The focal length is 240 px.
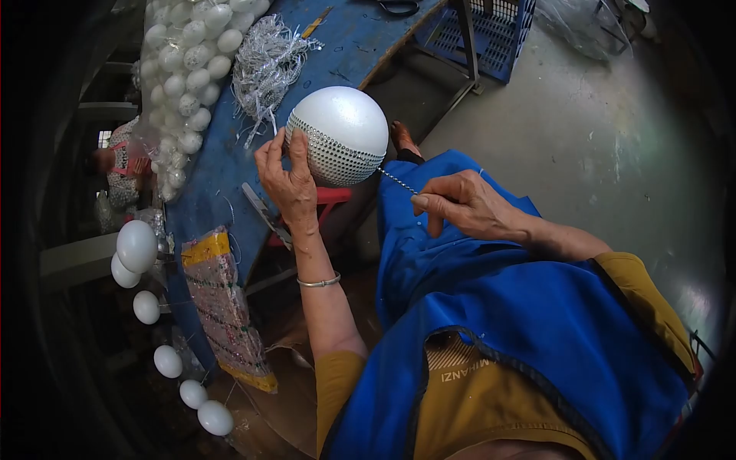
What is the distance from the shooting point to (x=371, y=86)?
114.6cm

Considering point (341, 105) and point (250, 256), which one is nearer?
point (341, 105)

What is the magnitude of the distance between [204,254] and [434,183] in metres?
0.651

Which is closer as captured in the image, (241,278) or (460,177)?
(460,177)

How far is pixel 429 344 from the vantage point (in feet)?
0.735

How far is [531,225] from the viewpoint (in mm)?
213

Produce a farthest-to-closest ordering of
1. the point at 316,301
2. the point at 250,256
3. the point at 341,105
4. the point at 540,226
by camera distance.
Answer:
1. the point at 250,256
2. the point at 316,301
3. the point at 341,105
4. the point at 540,226

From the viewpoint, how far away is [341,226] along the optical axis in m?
1.155

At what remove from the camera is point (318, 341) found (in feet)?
0.999

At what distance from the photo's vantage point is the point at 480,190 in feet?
0.696

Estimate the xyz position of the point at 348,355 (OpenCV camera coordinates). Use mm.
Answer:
(-43, 164, 272)

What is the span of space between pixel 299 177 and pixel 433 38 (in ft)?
3.764

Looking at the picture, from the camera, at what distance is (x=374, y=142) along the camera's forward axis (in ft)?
0.934

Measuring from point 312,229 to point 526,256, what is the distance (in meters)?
0.283

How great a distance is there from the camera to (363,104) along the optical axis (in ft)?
0.869

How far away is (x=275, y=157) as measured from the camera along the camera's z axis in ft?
0.850

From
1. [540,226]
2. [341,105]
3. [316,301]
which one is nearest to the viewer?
[540,226]

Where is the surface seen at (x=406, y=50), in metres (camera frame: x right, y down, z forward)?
(0.120, -0.873, 0.904)

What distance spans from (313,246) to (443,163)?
369mm

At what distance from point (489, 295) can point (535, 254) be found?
0.366ft

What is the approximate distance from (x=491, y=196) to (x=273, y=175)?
244 mm

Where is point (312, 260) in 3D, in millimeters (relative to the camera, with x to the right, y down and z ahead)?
(-91, 41, 298)
